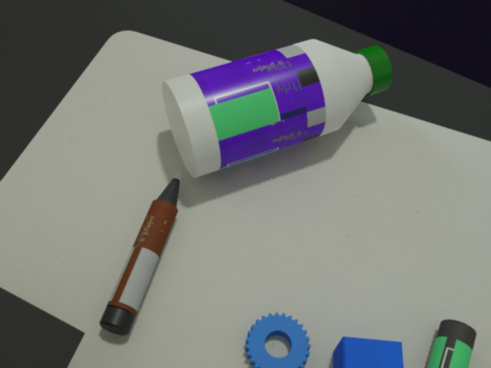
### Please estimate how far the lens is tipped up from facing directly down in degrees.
32

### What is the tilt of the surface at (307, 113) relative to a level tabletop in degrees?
62

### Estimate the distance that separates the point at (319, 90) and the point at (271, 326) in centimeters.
13.4

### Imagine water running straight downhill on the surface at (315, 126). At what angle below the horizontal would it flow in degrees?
84

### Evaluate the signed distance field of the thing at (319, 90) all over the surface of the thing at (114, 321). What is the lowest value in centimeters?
0.5

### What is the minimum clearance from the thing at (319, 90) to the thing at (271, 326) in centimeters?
8.8

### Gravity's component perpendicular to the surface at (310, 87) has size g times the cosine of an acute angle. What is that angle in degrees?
35

